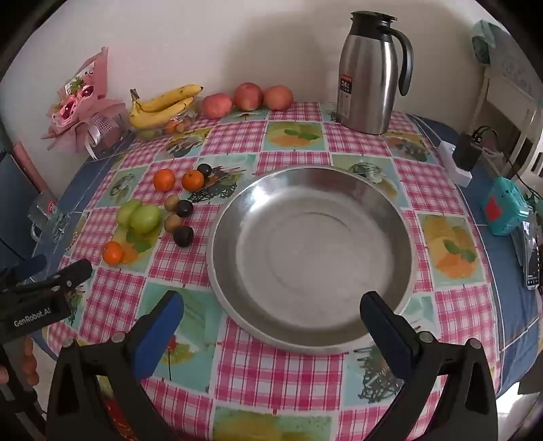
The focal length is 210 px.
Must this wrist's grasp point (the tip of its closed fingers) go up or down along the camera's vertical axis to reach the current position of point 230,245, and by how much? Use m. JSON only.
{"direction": "up", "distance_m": 0.022}

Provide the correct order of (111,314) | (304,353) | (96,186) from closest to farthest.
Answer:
1. (304,353)
2. (111,314)
3. (96,186)

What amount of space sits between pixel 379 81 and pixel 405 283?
0.36 meters

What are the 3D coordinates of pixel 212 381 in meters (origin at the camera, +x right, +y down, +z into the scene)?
(-0.059, 0.151, 0.166)

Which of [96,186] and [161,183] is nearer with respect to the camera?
[161,183]

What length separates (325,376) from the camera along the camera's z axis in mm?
162

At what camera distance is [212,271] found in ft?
0.67

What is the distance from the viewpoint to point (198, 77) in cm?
43.1

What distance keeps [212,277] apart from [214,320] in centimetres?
5.0

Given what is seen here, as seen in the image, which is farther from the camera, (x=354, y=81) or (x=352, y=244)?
(x=354, y=81)

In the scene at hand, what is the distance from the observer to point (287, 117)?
426 millimetres

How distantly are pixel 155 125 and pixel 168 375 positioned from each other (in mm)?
529

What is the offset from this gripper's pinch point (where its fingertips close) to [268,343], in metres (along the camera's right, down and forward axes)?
(-0.003, 0.058, 0.032)

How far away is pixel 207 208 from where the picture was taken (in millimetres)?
296

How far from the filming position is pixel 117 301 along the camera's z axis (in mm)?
222

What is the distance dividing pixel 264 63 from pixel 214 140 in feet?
0.85

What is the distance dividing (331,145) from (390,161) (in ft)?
0.38

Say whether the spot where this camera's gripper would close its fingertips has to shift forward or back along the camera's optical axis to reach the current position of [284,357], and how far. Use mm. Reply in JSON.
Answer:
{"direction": "forward", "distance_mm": 48}

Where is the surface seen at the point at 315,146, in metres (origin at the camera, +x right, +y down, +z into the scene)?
(0.081, -0.158, 0.351)

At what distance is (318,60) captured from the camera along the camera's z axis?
37.8cm

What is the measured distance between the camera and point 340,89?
0.34 meters

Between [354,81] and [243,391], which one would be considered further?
[354,81]

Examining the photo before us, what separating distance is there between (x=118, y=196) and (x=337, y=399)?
496mm

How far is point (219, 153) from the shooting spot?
370 mm

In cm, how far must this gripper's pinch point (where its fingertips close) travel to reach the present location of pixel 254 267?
11.0

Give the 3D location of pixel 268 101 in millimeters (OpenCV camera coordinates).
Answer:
(-6, -322, 436)

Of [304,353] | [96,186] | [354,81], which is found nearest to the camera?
[304,353]
